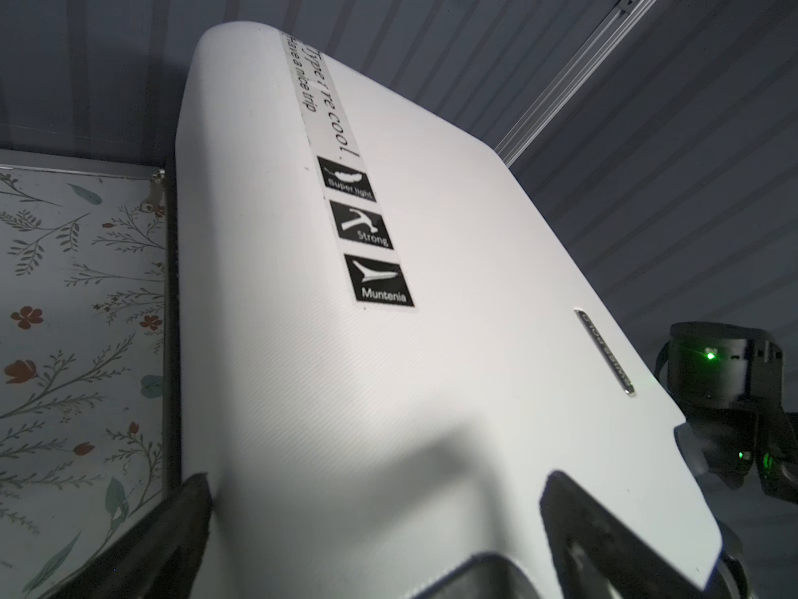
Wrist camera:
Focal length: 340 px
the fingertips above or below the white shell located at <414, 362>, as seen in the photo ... below
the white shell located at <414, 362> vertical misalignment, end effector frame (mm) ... up: 18
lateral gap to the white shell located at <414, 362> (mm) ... right: 14
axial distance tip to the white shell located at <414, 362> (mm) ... 33
